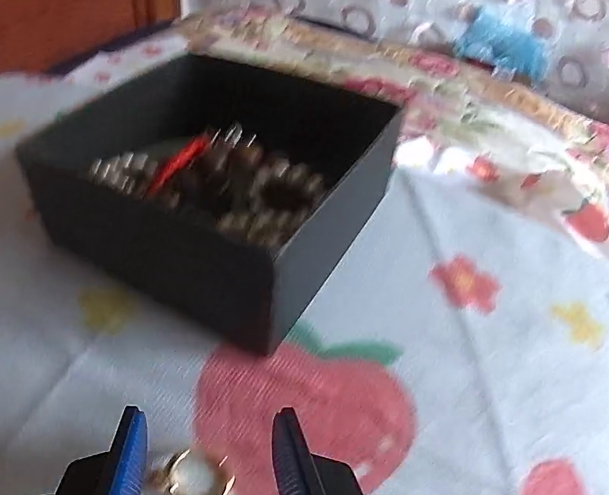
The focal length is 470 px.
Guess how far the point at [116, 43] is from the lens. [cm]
The point at [116, 43] has a depth from the camera of 103.1 cm.

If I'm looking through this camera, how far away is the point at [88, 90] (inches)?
The point at [88, 90] is at a depth of 13.2 in.

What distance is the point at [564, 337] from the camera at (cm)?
The distance from the camera to the point at [564, 337] is 19.4 cm.

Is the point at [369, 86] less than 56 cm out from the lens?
No.

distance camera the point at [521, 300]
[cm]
The point at [521, 300] lies at roughly 20.8 cm from the camera.

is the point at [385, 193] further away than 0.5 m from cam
No.

